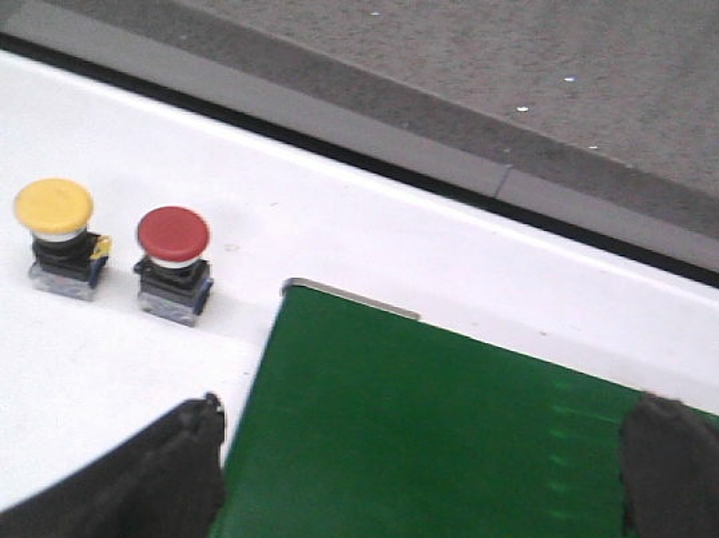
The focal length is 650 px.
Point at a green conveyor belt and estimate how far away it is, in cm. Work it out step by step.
Location: (422, 466)
Edge pixels: (244, 418), (620, 513)
Span in pixels = sqrt((620 - 244)^2 + (513 - 418)^2) = 388 px
Real span ≈ 20.4 cm
Distance = focal length * real span / span in pixels = 650 * 20.4 / 388 = 34.2 cm
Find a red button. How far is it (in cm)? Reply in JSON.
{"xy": [174, 234], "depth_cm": 36.3}
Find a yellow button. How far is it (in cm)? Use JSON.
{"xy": [51, 206], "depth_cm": 35.2}
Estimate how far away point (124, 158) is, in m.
0.477
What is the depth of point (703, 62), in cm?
60.8
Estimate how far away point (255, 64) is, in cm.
47.4
